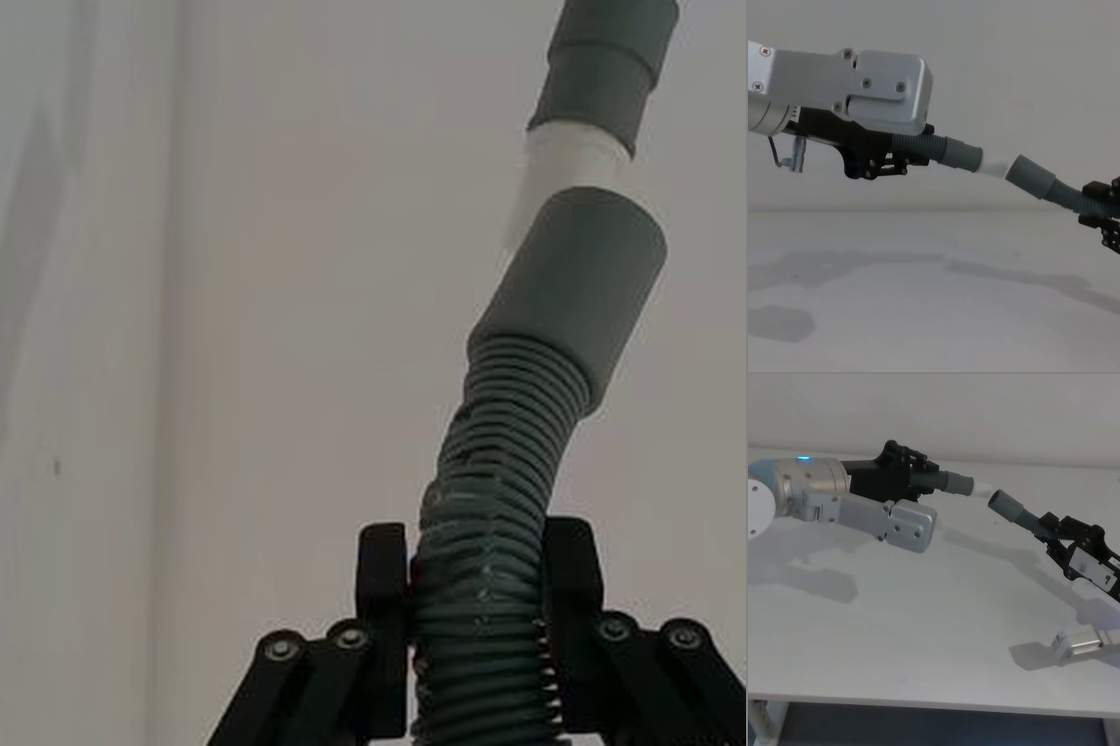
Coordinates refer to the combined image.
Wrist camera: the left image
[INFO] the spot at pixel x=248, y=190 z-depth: 21 in
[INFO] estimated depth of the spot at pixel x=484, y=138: 21 in
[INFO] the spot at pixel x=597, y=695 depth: 6 in
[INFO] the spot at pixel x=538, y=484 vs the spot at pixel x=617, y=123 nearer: the spot at pixel x=538, y=484
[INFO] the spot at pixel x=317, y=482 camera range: 20 in
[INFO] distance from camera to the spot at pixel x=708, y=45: 22 in
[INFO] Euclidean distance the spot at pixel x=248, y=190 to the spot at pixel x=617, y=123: 14 in
